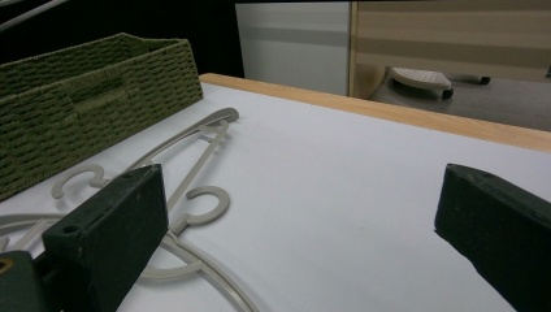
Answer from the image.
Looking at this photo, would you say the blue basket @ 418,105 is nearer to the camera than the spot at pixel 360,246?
no blue basket in this image

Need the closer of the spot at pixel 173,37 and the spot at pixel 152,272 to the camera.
spot at pixel 152,272

